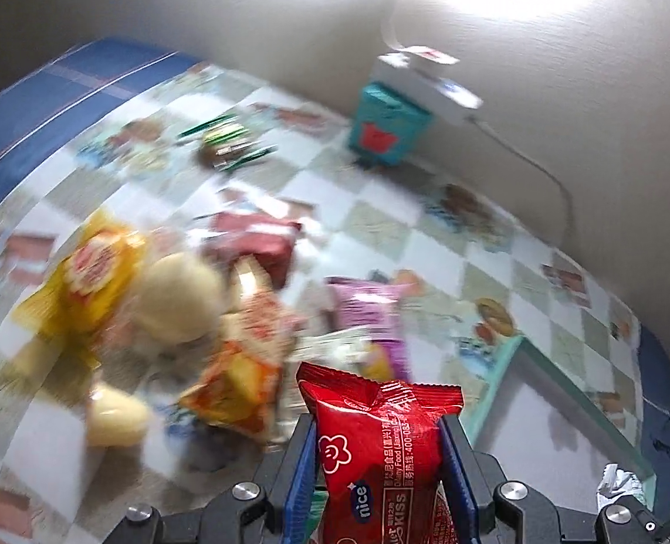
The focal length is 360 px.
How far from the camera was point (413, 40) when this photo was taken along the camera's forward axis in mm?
365

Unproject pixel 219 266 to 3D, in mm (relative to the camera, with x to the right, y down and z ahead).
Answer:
(-75, -5, 228)

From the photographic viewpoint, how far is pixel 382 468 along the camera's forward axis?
0.090 m

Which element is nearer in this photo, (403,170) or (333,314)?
(333,314)

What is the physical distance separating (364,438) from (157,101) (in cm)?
45.1

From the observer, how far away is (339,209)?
1.160 ft

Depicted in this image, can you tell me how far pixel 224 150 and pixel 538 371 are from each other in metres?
0.370

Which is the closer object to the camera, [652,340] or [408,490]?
[408,490]

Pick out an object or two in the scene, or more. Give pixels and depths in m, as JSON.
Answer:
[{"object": "pink packet", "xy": [371, 310], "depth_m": 0.248}, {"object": "round pale bun", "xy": [175, 305], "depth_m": 0.206}, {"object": "teal box", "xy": [392, 126], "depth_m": 0.381}, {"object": "orange packet", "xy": [242, 381], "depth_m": 0.191}, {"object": "red snack packet", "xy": [383, 475], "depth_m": 0.089}, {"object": "yellow packet", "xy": [90, 275], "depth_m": 0.192}]

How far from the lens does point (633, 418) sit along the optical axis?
0.330m

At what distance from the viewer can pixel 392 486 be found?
0.088 m

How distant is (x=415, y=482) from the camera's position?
8.9 cm

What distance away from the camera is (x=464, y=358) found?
297 millimetres

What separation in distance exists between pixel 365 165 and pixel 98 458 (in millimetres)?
388

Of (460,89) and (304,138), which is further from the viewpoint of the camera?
(304,138)

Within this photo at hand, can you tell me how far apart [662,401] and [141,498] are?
702mm

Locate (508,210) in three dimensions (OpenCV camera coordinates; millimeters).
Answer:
(244, -95, 469)

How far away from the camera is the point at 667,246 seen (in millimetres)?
380
